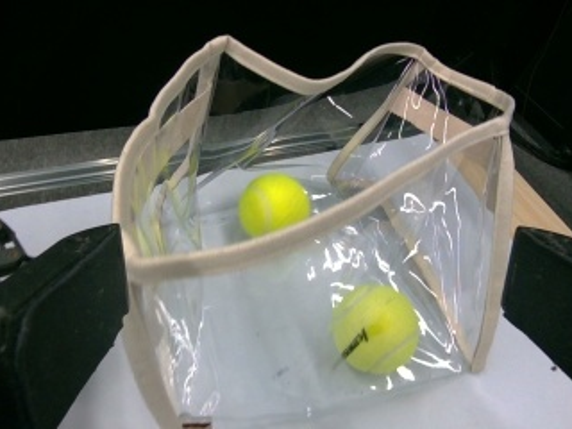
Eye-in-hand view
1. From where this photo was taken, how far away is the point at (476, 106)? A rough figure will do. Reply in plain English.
Maybe 34 cm.
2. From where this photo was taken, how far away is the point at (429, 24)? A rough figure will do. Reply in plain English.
Maybe 137 cm.
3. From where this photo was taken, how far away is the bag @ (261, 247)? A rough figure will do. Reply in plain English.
Maybe 13 cm.
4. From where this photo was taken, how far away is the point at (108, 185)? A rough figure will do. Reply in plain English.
Maybe 130 cm.
